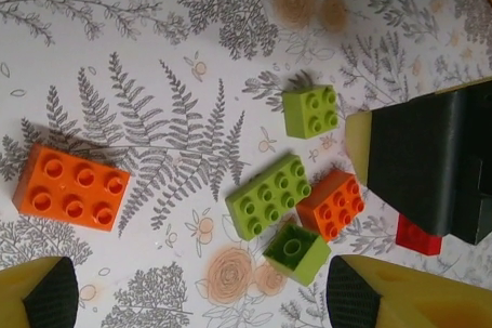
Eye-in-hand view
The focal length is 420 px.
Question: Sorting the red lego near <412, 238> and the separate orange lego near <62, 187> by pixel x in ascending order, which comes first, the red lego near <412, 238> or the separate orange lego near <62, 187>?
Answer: the separate orange lego

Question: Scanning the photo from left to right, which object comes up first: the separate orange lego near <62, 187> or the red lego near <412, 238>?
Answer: the separate orange lego

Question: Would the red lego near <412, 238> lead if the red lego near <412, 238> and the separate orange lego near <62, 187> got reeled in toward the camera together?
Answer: no

